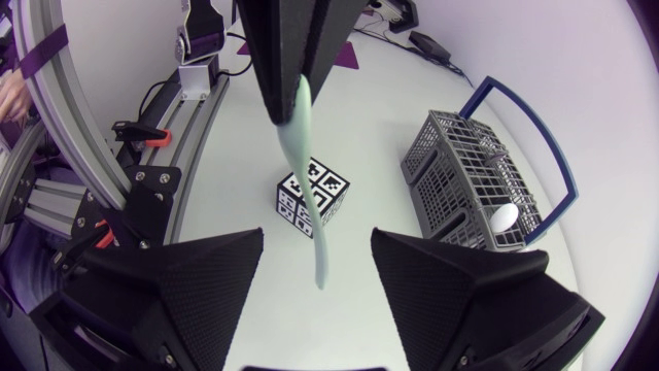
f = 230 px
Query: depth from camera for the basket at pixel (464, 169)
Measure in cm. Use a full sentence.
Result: The basket at pixel (464, 169) appears at a camera distance of 23.6 centimetres.
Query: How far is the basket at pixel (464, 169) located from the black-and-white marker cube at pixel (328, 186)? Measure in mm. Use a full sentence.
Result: Going straight from the basket at pixel (464, 169) to the black-and-white marker cube at pixel (328, 186) covers 162 millimetres.
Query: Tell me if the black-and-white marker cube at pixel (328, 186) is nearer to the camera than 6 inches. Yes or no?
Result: no
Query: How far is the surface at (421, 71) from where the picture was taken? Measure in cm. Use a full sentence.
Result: The distance between the lens and the surface at (421, 71) is 73.1 centimetres.
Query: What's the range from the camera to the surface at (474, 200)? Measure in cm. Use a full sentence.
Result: The camera sees the surface at (474, 200) at a depth of 21.2 centimetres.
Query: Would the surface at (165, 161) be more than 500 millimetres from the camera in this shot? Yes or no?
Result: no
